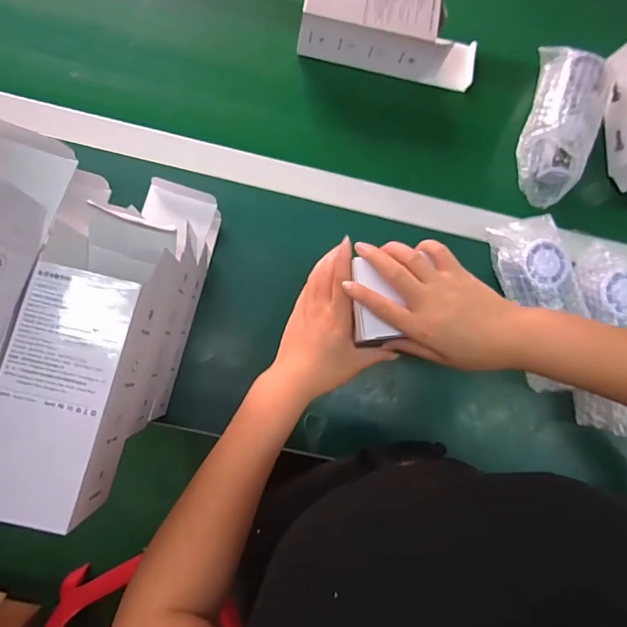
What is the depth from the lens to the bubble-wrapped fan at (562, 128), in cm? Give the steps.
Edge pixels: (580, 49), (542, 210)
Physical size across the line of sight ≈ 21.0 cm
Apparent size = √((580 − 542)² + (210 − 49)²) = 165 px
Focal length ≈ 440 px
Distance from the camera = focal length × physical size / apparent size = 440 × 21.0 / 165 = 56.0 cm
